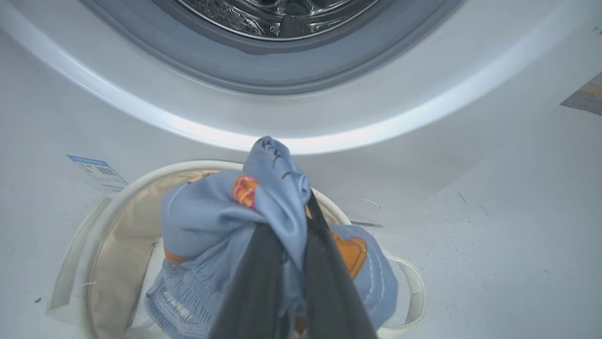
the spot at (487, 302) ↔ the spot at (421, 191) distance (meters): 0.327
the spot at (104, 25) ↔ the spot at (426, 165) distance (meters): 0.355
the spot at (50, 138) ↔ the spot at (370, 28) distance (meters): 0.409
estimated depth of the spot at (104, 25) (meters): 0.181
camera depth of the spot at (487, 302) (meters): 0.447
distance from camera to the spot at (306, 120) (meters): 0.260
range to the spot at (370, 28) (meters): 0.194
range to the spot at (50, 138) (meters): 0.289
